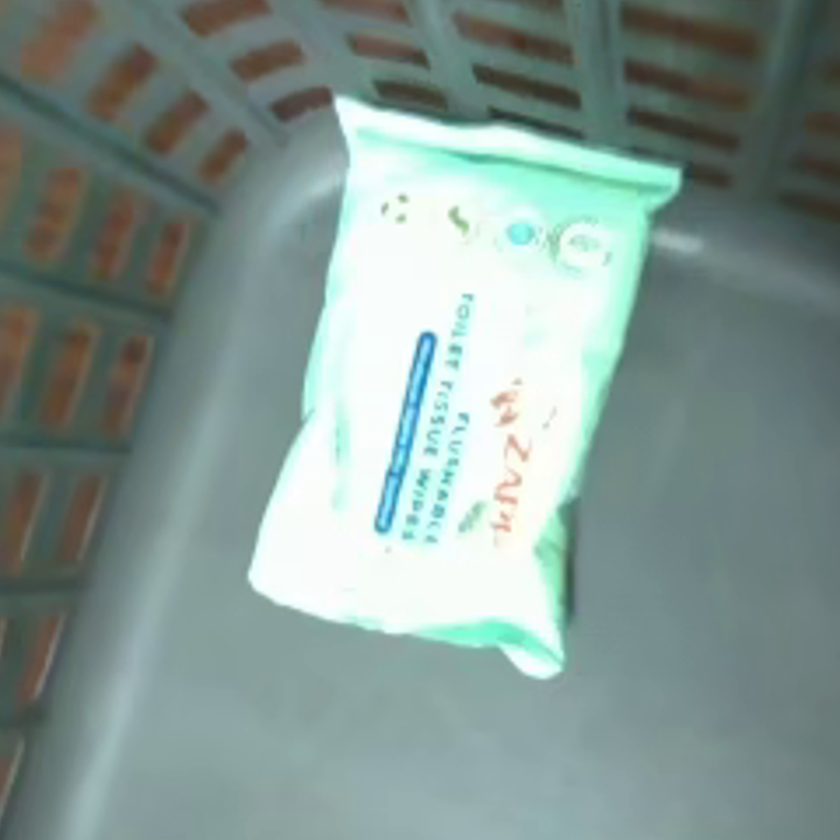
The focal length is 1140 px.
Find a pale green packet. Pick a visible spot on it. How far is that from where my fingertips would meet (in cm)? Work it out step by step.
Where the fingertips would meet: at (465, 808), depth: about 9.5 cm
Pale green packet: at (495, 215), depth: about 26.8 cm
Forward = object depth - fingertip depth = 26.8 - 9.5 = 17.3 cm
Right of the fingertips: about 0.5 cm
Down from the fingertips: about -7.9 cm
Straight-line distance = sqrt(forward^2 + right^2 + down^2) = sqrt(17.3^2 + 0.5^2 + (-7.9)^2) = 19.0 cm
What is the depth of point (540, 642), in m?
0.267
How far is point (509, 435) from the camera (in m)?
0.269
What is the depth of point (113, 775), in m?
0.303
